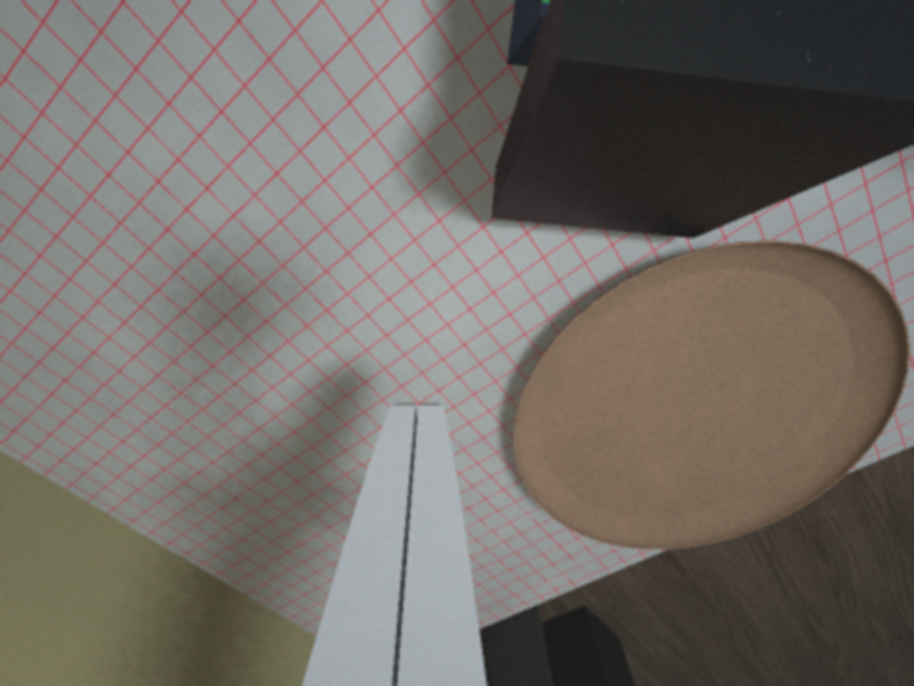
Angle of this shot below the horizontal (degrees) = 63
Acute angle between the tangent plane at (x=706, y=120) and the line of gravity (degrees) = 28
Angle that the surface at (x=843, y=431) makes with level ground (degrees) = 27
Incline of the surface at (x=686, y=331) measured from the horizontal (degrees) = 0
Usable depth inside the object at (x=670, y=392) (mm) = 12
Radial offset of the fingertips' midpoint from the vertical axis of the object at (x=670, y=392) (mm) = 159
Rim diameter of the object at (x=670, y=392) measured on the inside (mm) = 201
